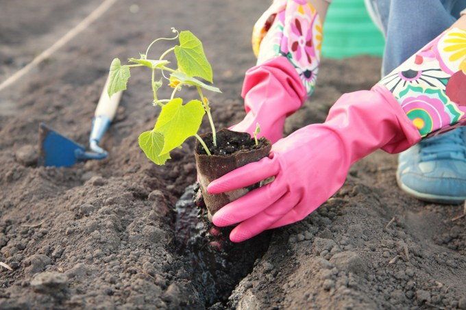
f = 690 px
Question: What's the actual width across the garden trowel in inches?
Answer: roughly 3.9in

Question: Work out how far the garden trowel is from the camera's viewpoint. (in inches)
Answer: roughly 42.0in

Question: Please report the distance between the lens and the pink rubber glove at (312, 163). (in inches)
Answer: roughly 32.0in

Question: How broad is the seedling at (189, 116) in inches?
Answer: roughly 4.2in

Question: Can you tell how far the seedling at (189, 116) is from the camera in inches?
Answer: roughly 29.0in

